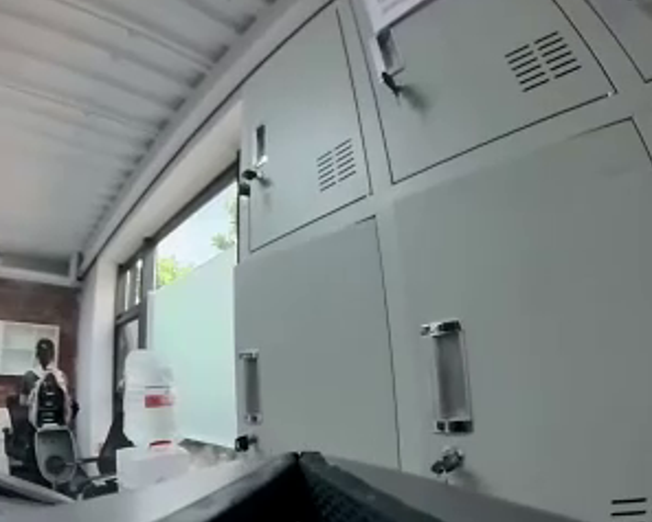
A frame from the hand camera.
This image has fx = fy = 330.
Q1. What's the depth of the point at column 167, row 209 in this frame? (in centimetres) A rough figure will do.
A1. 264 centimetres.

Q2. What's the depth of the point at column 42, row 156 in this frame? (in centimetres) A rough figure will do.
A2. 207 centimetres.

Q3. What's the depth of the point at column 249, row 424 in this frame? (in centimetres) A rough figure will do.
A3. 44 centimetres.

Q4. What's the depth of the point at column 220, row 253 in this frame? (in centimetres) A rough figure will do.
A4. 213 centimetres.

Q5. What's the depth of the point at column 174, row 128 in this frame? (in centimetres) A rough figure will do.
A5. 201 centimetres.

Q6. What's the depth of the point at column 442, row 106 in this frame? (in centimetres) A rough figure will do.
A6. 38 centimetres.

